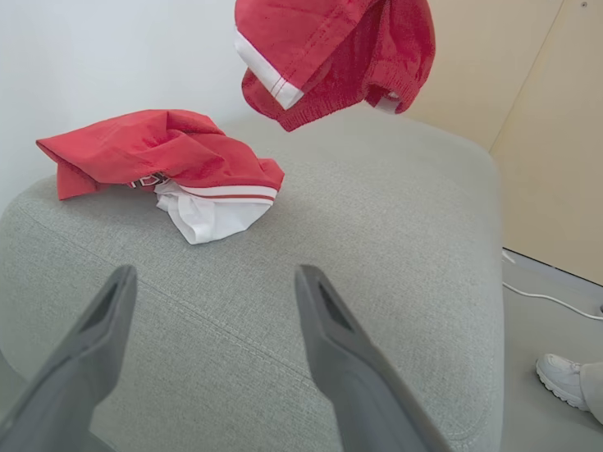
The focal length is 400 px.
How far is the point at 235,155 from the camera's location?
1.356ft

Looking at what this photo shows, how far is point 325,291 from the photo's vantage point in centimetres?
10.4

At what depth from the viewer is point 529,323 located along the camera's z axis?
1.15 m

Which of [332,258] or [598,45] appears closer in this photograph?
[332,258]

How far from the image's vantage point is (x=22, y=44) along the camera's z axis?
45.3 cm

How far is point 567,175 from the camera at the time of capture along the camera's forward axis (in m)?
1.43

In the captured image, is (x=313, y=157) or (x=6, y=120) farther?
(x=313, y=157)

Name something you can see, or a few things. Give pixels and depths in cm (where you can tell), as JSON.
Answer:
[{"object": "cable", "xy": [557, 299]}, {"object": "seat", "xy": [262, 346], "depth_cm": 31.5}]

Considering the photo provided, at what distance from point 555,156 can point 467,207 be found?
1001 mm

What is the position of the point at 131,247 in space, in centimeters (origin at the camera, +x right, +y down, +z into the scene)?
(-15.8, 1.9, 35.2)

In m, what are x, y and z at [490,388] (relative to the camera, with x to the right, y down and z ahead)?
(0.157, 0.137, 0.356)

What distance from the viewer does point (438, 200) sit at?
0.60 metres

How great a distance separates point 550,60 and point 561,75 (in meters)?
0.06

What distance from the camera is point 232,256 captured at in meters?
0.37

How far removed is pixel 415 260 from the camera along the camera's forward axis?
1.459 feet

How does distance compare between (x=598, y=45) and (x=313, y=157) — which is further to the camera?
(x=598, y=45)

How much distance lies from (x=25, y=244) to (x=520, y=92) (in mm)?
1481

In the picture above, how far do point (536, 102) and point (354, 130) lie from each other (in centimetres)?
86.5
